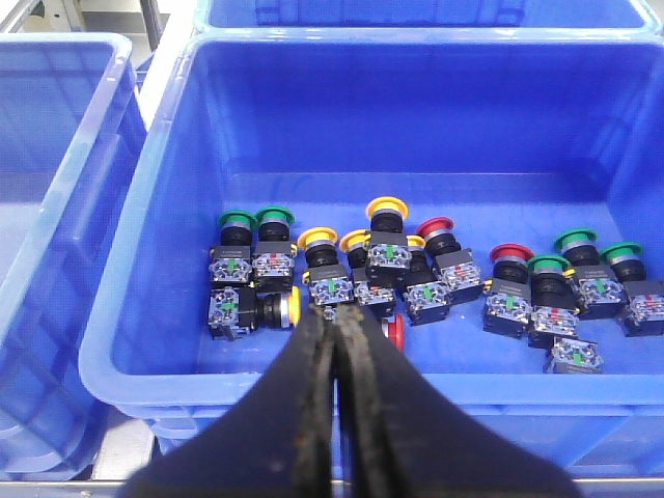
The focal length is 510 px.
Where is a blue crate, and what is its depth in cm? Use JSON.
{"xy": [60, 98], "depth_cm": 47.9}
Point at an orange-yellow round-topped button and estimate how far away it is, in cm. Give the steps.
Location: (381, 202)
Edges: (366, 207), (408, 207)
Size in pixels = 408 - 366 = 42 px
Actual size ≈ 3.8 cm
Distance from the camera = focal length * actual size / size in pixels = 510 * 3.8 / 42 = 46.1 cm
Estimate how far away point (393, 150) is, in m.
0.53
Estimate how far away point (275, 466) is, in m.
0.06
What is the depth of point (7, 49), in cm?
44.1
